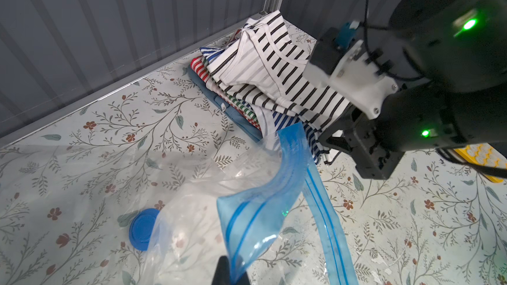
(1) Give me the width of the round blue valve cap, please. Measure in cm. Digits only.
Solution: 3.1
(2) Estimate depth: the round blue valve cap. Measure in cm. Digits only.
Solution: 27.2
